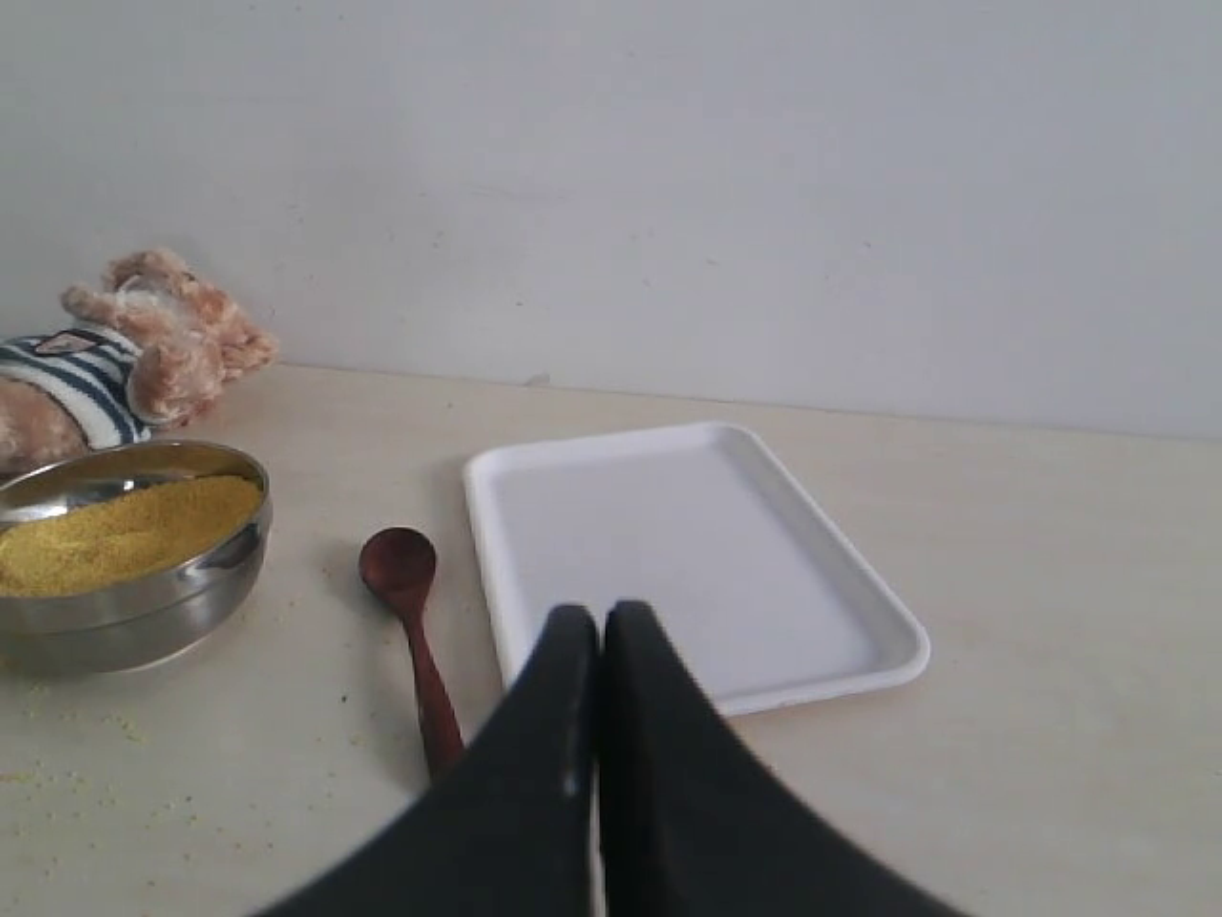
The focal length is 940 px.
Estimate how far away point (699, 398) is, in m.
0.718
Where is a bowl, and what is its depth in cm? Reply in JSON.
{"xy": [138, 621], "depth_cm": 40.6}
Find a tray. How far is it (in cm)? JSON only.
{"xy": [684, 520], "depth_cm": 55.9}
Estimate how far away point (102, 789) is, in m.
0.381
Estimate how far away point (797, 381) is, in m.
0.693
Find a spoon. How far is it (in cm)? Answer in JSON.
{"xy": [396, 558], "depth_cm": 50.4}
